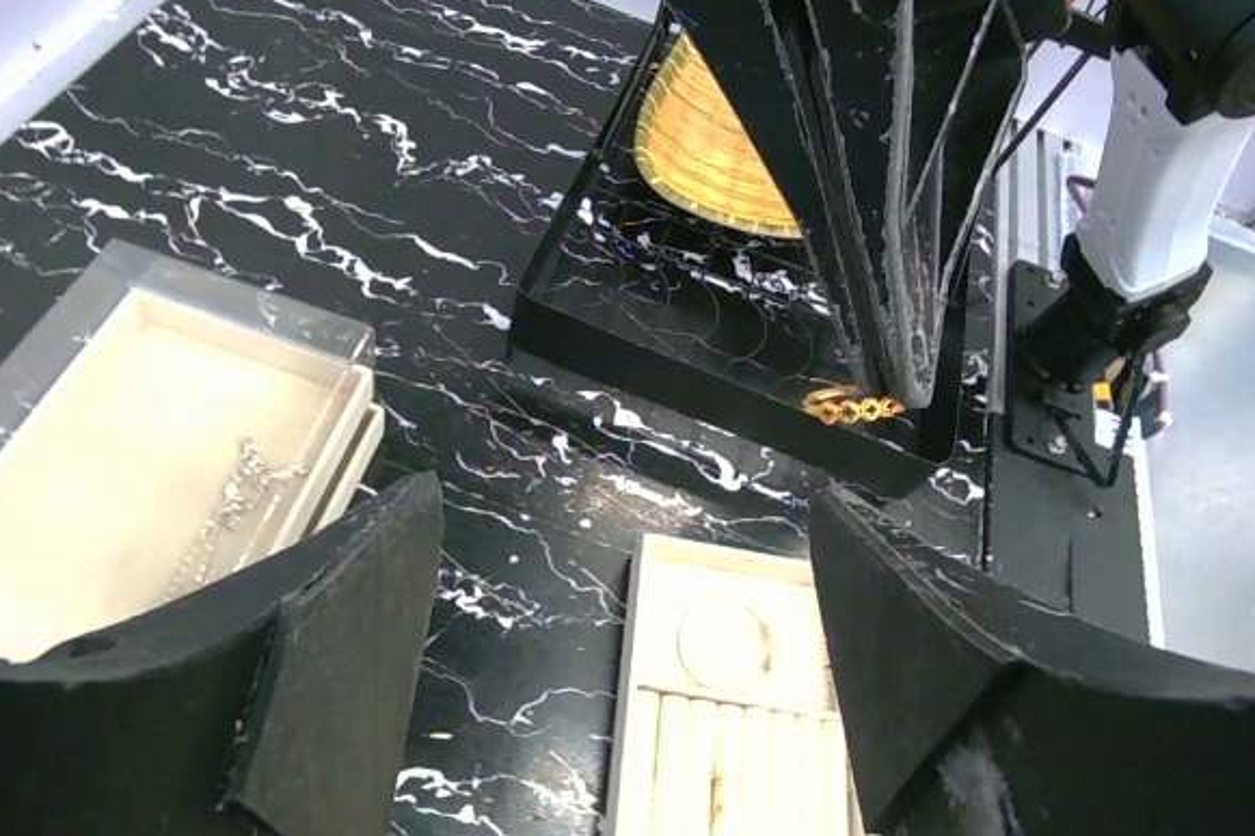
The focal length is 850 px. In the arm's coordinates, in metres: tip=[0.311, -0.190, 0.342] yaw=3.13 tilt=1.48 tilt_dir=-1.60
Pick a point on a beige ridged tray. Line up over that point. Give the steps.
Beige ridged tray: at (731, 802)
Where the gripper would land: (493, 809)
Gap right in the image: about 0.119 m
Gap up in the image: about 0.007 m
Image right, in the arm's axes = (cos(yaw), sin(yaw)) = (cos(3.13), sin(3.13)) = (-1.000, 0.012)
Image up, in the arm's axes = (-sin(yaw), cos(yaw)) = (-0.012, -1.000)
Move = gap right * image right + gap up * image up = 0.119 * (-1.000, 0.012) + 0.007 * (-0.012, -1.000) = (-0.119, -0.006) m
Goal = tip + move = (0.311, -0.190) + (-0.119, -0.006) = (0.192, -0.196) m
Distance to move = sqrt((-0.119)^2 + (-0.006)^2) = 0.119 m
Lined up before moving (within 0.02 m)? 0.119 >= 0.02, so no
